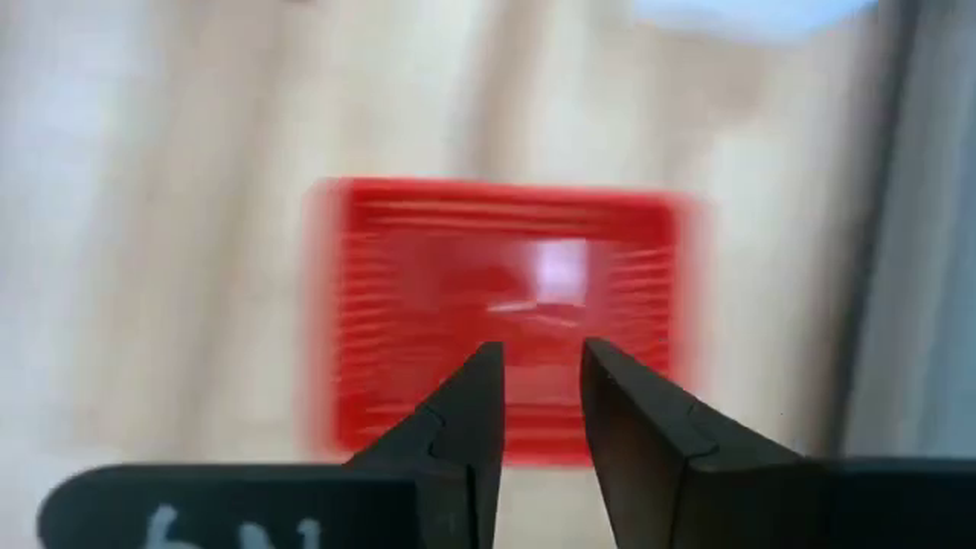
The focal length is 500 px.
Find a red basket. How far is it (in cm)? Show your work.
Pixel: (529, 267)
Opposite edges: (313, 313), (680, 333)
Span in pixels = sqrt((680 - 313)**2 + (333 - 313)**2) = 368 px
True span ~ 19.7 cm
Distance from the camera = focal length * true span / span in pixels = 500 * 19.7 / 368 = 26.8 cm
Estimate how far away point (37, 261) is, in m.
0.26
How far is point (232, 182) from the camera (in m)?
0.27
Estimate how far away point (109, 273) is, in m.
0.26
